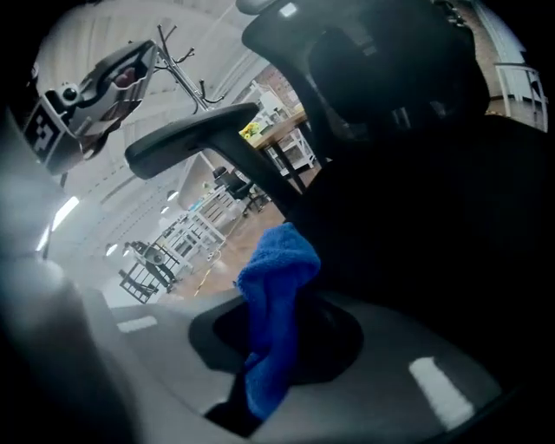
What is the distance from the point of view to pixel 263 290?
81 mm

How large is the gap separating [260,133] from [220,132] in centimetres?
69.5

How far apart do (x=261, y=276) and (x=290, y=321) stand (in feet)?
0.134

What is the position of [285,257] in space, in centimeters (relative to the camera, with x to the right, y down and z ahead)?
(0.4, 2.5, 8.2)

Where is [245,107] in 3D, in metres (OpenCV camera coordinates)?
(-0.059, -0.198, 0.187)

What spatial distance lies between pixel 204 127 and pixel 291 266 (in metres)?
0.215

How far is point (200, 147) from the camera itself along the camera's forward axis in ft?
0.620

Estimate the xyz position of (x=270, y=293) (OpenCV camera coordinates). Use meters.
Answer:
(-0.006, 0.050, 0.082)

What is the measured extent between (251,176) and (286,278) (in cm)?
20.0

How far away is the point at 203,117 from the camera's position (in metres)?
0.143

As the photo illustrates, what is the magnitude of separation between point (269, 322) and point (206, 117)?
0.248 meters

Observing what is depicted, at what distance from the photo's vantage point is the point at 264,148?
88.4cm

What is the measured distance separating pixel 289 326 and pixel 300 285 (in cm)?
3.1

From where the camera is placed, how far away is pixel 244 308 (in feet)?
0.240

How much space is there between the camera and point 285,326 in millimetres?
77

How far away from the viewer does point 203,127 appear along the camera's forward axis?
15.2cm

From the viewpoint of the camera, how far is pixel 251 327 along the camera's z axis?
75 mm

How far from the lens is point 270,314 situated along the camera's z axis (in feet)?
0.259
